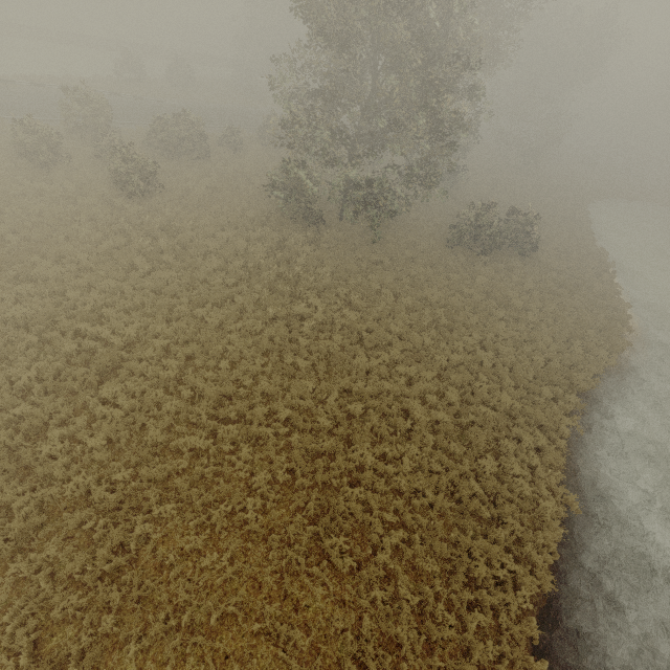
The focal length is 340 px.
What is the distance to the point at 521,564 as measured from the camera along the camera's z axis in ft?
33.5

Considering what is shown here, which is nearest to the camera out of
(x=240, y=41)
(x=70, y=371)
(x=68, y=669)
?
(x=68, y=669)

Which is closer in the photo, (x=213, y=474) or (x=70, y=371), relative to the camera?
(x=213, y=474)

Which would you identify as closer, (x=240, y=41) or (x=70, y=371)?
(x=70, y=371)

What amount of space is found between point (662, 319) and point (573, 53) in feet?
110

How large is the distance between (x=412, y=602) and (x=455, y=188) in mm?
32034

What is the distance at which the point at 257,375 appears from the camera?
43.6 ft

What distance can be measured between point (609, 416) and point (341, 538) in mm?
14479

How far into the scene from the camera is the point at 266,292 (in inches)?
646

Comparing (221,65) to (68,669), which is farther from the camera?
(221,65)

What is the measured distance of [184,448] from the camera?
10.5 meters

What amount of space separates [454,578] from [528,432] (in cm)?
636

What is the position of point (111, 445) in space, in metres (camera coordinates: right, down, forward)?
(-6.85, 3.39, 10.27)

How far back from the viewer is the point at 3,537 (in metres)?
7.89

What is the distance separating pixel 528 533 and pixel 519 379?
6756 millimetres

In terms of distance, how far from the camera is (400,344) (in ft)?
50.4

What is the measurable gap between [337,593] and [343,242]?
61.9ft

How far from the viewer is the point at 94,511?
902 cm

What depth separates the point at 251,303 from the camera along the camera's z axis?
51.6 feet

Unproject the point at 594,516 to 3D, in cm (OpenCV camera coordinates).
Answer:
(922, 646, 1192)

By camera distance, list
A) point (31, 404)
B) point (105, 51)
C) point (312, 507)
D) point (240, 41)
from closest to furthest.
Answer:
point (312, 507) → point (31, 404) → point (240, 41) → point (105, 51)
